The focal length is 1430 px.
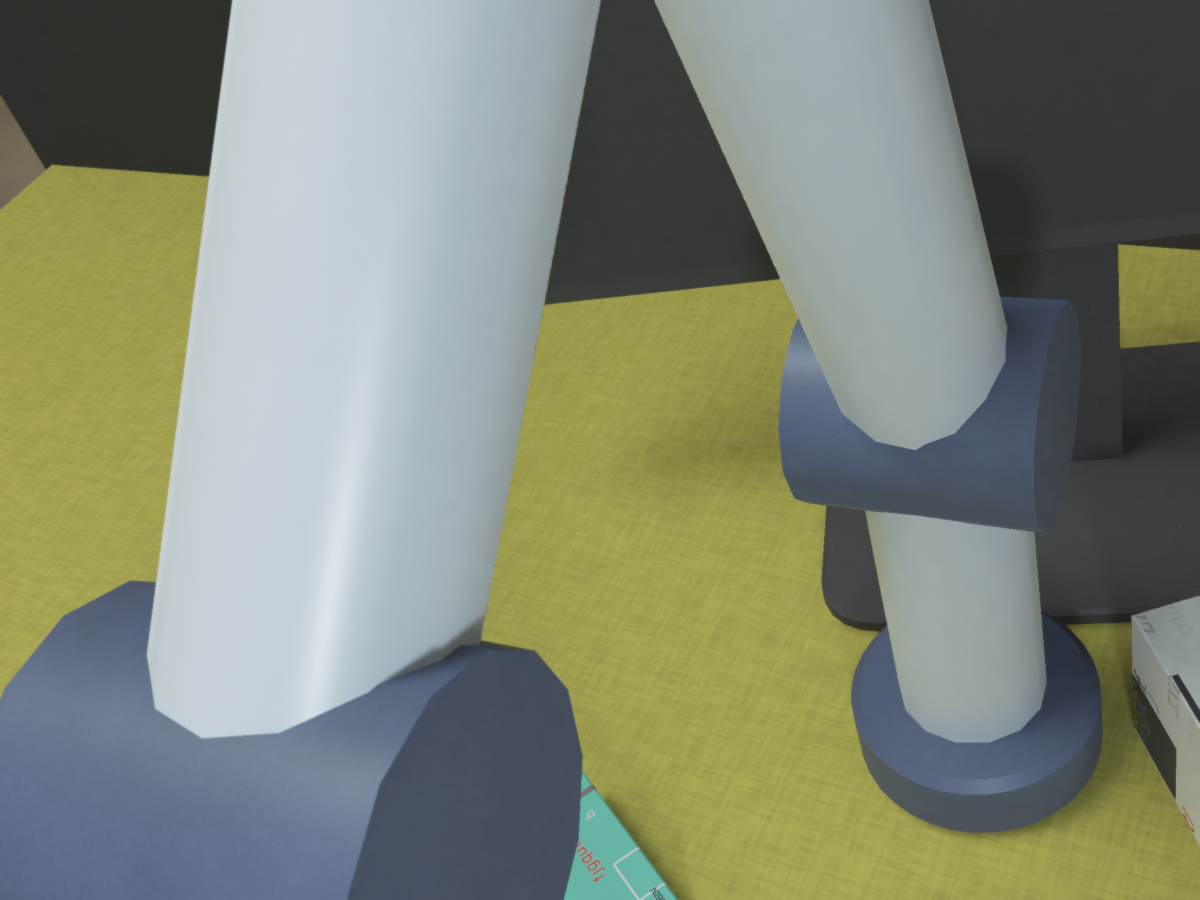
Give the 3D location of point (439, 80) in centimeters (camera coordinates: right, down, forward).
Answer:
(-2.3, -5.3, 20.4)

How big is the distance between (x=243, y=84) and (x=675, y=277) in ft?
1.373

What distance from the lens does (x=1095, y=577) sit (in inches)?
24.52

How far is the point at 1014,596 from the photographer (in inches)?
19.74

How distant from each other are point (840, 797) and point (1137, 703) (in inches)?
4.84

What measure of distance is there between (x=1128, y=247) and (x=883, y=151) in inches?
20.24

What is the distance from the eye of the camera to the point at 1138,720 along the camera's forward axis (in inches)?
22.30

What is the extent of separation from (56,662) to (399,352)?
9.1cm

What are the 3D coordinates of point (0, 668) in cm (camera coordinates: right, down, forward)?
(-32.6, 11.9, 77.9)

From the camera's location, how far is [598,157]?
58.4 cm

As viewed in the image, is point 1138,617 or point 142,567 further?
point 142,567

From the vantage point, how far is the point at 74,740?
23.9 centimetres

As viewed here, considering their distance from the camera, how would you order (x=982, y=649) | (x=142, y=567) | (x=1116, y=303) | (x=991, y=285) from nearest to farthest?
(x=991, y=285), (x=982, y=649), (x=1116, y=303), (x=142, y=567)

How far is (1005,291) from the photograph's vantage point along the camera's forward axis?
61.1cm

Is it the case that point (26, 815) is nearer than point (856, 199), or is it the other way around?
point (26, 815)

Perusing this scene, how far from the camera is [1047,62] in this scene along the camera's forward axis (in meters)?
0.524

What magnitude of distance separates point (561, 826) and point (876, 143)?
16.7 cm

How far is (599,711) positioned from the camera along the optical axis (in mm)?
653

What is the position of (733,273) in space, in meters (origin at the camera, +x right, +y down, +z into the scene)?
(0.057, -0.076, 0.615)

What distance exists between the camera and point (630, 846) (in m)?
0.566

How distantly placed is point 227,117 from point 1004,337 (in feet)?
0.902

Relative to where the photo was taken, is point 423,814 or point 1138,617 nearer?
point 423,814

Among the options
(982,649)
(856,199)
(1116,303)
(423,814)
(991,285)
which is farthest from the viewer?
(1116,303)
